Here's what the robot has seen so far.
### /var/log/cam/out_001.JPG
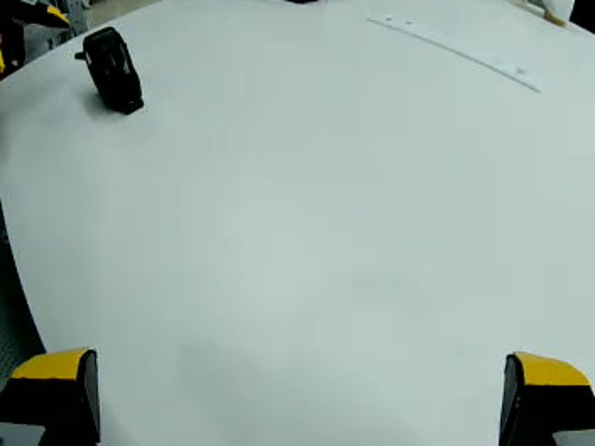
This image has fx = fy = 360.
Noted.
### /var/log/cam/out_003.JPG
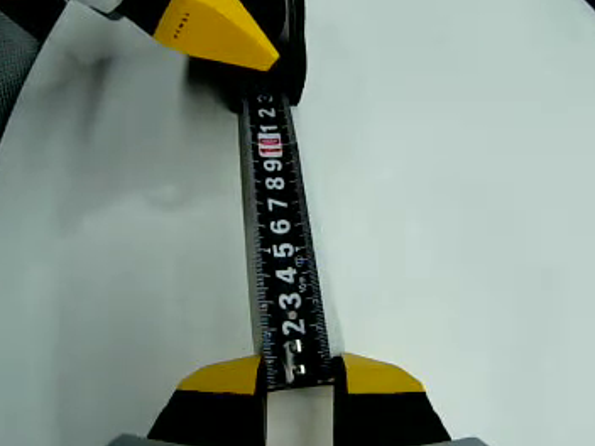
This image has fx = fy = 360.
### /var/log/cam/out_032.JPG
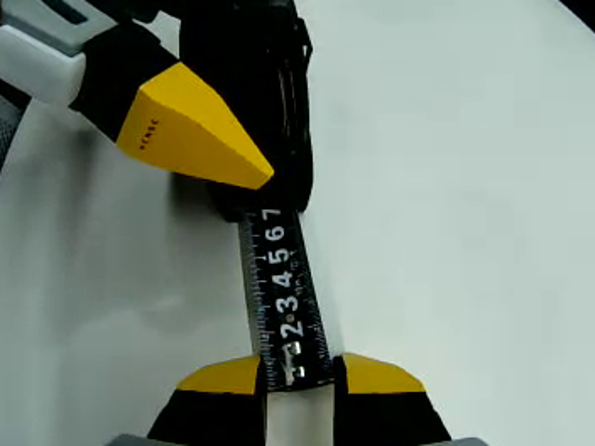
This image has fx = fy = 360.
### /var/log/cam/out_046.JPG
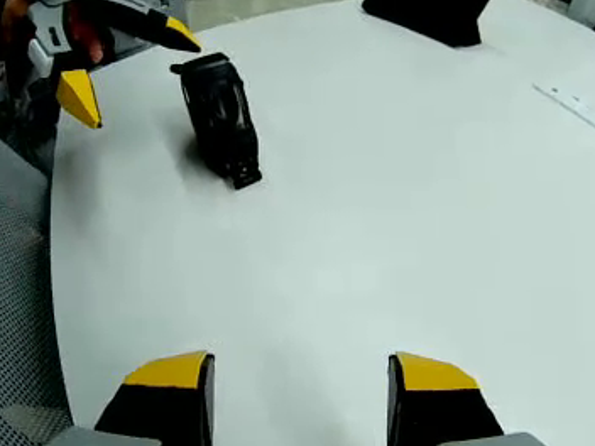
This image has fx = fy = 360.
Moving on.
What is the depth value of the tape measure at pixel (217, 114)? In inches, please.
11.0 inches
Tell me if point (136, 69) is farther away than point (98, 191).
yes
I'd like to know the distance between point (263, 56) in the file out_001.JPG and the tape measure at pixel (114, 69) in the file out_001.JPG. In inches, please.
7.2 inches
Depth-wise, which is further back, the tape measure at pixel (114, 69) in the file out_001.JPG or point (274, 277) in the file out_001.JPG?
the tape measure at pixel (114, 69) in the file out_001.JPG
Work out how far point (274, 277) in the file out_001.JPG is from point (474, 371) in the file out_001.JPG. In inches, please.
5.4 inches
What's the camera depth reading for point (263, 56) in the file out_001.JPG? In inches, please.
16.0 inches
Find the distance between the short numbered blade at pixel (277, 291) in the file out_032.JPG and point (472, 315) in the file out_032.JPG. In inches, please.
3.4 inches
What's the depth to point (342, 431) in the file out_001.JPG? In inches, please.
6.6 inches
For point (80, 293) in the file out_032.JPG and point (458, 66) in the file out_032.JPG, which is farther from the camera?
point (458, 66) in the file out_032.JPG
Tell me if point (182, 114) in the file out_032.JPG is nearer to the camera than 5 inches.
yes
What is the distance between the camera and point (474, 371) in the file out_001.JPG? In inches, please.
7.1 inches
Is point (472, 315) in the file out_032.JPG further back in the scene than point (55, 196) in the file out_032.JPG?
no
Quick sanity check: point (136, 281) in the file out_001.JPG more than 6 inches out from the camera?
yes
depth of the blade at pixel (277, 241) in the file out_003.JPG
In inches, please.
4.9 inches
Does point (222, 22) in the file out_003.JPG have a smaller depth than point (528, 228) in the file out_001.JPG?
yes
